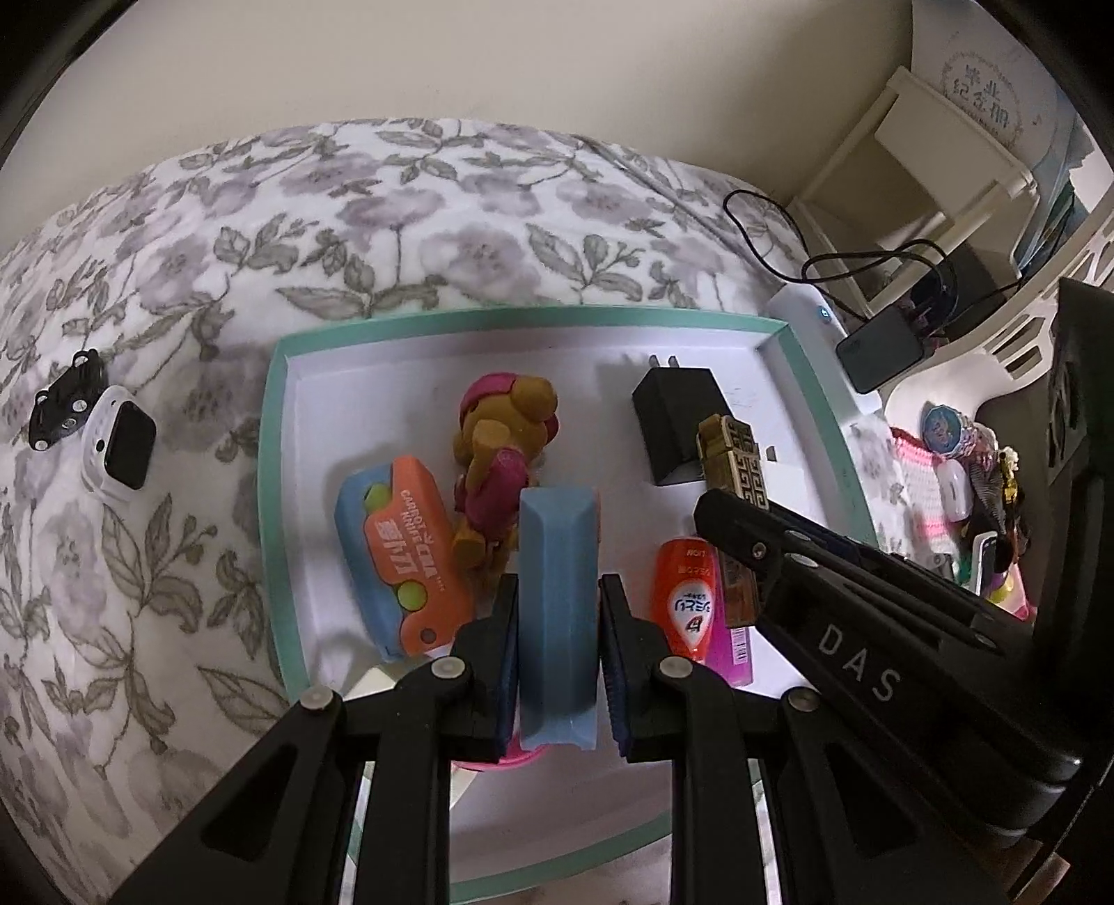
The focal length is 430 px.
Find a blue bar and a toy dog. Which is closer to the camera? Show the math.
Blue bar: pixel (559, 592), depth ≈ 9.3 cm
Toy dog: pixel (502, 460), depth ≈ 13.8 cm
Depths: 9.3 < 13.8
Answer: blue bar
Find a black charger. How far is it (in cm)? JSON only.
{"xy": [672, 422], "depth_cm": 18.0}
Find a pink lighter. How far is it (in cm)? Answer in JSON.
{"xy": [736, 644], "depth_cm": 16.9}
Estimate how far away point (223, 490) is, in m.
0.145
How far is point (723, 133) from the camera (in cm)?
32.9
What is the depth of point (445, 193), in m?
0.233
